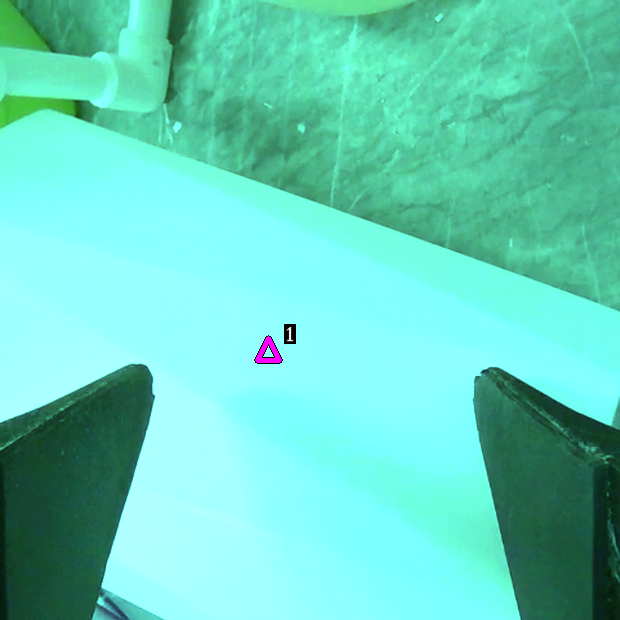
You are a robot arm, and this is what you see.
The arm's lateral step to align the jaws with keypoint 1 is 0.016 metres left.
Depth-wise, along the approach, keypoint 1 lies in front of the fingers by 0.025 metres.
